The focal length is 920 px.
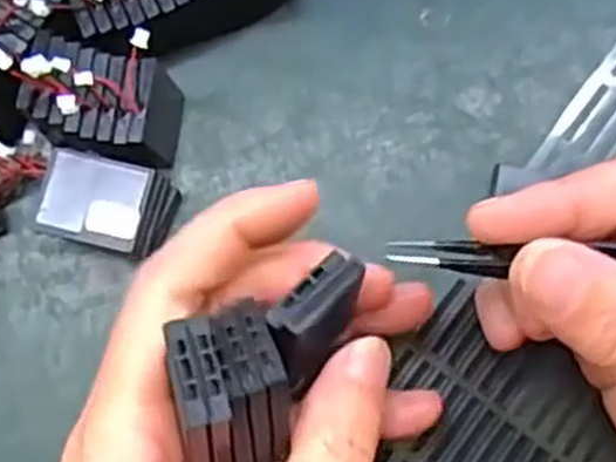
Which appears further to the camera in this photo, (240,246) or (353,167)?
(353,167)

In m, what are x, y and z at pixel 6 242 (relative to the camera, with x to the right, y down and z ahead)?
(-0.093, 0.003, 0.287)

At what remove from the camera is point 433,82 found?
11.51 inches

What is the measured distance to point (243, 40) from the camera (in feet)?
0.973

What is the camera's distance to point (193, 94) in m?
0.293

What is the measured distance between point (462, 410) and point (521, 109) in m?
0.095

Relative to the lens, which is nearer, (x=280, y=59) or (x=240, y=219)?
(x=240, y=219)

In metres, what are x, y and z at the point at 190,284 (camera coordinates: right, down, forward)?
(-0.027, 0.012, 0.215)

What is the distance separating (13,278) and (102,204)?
0.141 feet

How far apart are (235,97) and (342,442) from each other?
0.124m

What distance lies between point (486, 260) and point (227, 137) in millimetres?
105

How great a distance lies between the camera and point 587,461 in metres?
0.275

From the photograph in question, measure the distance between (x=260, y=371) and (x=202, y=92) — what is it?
0.119 m

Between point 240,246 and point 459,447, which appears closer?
point 240,246

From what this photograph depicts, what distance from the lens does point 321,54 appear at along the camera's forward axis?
0.969 feet

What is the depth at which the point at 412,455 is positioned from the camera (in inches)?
10.87

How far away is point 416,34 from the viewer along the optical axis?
0.295 meters

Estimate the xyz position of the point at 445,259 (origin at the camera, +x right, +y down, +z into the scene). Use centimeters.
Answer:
(3.3, 0.7, 21.9)

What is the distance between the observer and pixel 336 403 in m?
0.219

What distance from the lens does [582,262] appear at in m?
0.202

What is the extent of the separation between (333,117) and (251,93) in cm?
2.8
